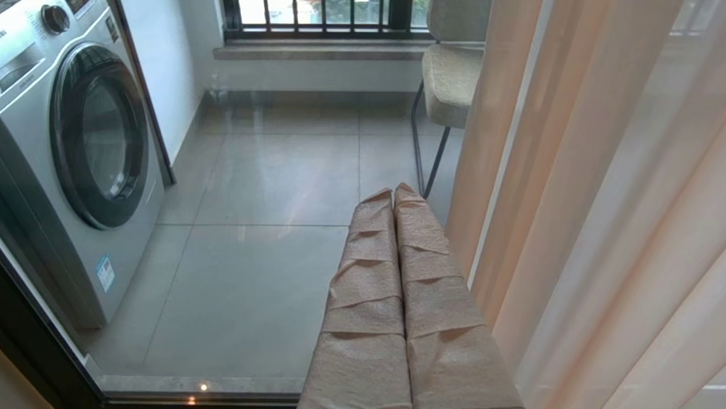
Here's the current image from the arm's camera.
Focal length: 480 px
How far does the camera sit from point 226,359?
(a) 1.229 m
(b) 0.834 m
a
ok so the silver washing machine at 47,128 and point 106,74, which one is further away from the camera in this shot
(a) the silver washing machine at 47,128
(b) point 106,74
b
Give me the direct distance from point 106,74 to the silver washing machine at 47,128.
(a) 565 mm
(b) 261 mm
b
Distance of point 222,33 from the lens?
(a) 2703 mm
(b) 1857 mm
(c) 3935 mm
b
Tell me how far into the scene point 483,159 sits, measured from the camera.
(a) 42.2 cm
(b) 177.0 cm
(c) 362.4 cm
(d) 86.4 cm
a
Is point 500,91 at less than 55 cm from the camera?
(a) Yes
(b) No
a
